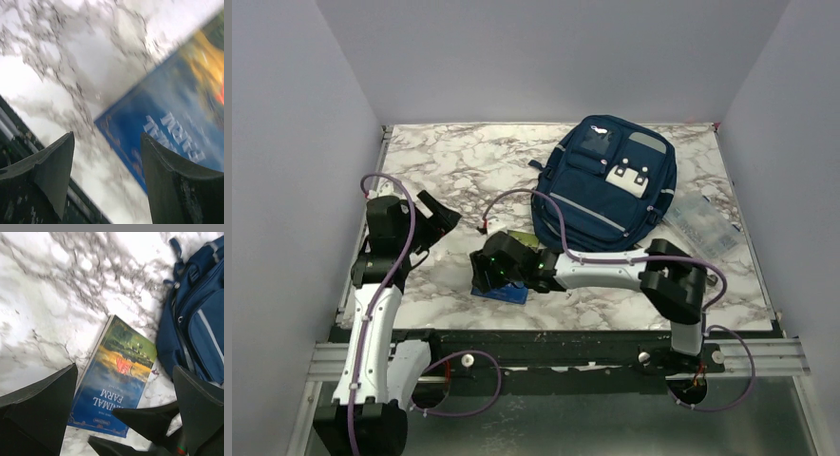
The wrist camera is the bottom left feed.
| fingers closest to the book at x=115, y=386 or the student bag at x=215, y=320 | the book |
